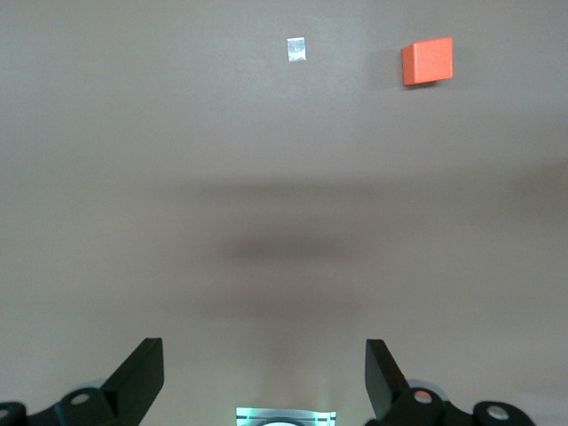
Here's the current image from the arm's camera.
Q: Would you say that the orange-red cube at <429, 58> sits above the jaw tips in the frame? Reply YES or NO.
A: YES
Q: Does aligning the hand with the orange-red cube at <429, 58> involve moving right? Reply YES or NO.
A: YES
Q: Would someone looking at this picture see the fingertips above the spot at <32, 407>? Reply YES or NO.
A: YES
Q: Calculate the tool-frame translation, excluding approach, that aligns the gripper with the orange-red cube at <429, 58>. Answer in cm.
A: right 19cm, then up 24cm
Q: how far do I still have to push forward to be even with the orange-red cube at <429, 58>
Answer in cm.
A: 30cm
